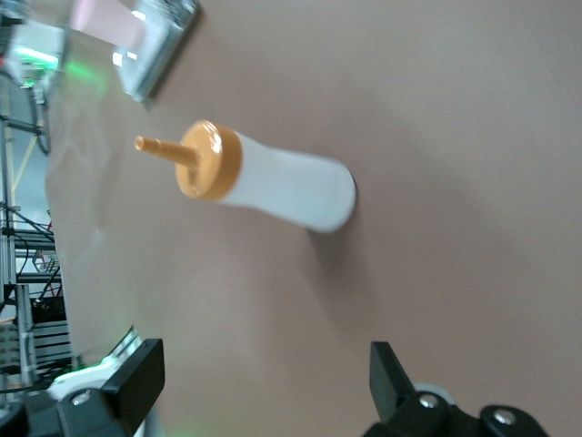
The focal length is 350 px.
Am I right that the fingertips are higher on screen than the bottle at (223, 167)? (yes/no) No.
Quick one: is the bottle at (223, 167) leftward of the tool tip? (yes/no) yes
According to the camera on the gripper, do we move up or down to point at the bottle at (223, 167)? Up in the wrist-cam view.
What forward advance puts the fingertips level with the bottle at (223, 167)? About 7.2 cm along the axis.
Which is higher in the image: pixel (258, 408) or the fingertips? The fingertips are higher in the image.
